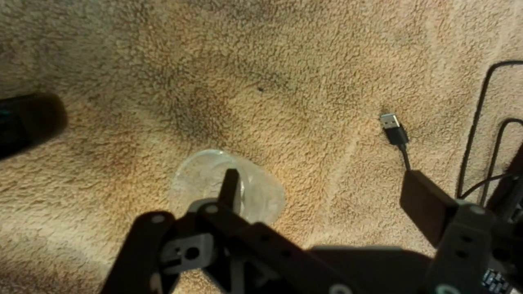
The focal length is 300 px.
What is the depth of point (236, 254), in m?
0.093
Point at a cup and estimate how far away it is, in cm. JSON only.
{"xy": [266, 198], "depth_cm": 21.5}
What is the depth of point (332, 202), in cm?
24.0
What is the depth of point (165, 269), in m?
0.103
